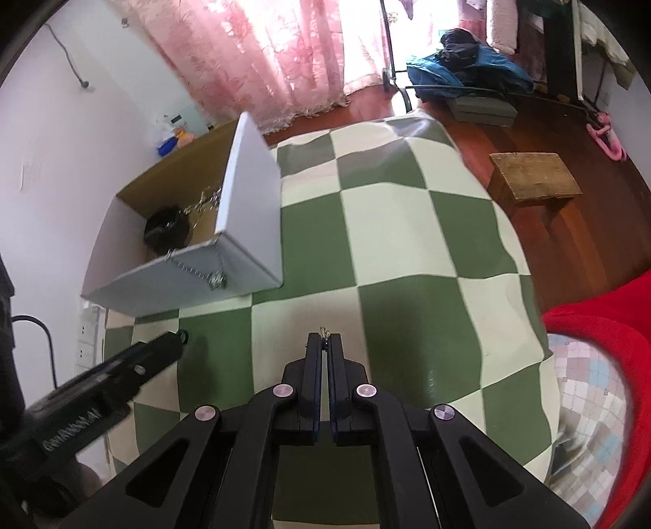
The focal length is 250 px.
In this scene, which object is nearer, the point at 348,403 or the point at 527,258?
the point at 348,403

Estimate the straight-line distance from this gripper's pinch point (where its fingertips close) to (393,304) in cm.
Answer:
4.9

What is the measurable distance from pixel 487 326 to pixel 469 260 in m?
0.052

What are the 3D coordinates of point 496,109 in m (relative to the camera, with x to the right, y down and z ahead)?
(0.725, -0.701, 0.687)

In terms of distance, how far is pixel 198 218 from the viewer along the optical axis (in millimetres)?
224

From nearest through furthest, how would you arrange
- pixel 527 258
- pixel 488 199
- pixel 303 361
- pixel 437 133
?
pixel 303 361 < pixel 488 199 < pixel 437 133 < pixel 527 258

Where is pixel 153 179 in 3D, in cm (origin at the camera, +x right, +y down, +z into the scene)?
(-16.7, -9.5, 19.1)

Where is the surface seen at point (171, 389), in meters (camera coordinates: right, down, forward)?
(-0.126, 0.093, 0.164)

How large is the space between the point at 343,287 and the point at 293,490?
14.0 centimetres

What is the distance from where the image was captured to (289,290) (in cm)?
16.7

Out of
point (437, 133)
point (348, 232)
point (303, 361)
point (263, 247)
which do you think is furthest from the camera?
point (437, 133)

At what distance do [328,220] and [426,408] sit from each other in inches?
5.56

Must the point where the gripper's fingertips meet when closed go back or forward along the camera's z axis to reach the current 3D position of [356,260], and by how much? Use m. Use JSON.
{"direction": "forward", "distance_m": 0.033}

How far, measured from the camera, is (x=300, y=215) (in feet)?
0.620

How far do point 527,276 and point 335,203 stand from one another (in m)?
0.182

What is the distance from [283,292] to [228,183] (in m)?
0.081

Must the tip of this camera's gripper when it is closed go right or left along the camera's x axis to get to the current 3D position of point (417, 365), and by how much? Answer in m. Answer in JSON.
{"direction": "right", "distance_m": 0.052}

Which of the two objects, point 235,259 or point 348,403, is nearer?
point 348,403

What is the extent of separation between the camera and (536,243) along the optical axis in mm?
560

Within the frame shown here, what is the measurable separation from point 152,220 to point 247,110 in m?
1.028

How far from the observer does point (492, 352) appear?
5.23 inches

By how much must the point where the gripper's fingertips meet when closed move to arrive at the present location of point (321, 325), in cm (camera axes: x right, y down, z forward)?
(-0.3, -0.6, 2.4)

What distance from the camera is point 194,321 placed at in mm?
181

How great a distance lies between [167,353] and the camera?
121 mm

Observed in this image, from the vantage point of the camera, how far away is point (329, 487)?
0.369ft

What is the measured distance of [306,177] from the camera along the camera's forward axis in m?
0.223

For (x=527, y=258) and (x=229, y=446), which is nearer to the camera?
(x=229, y=446)
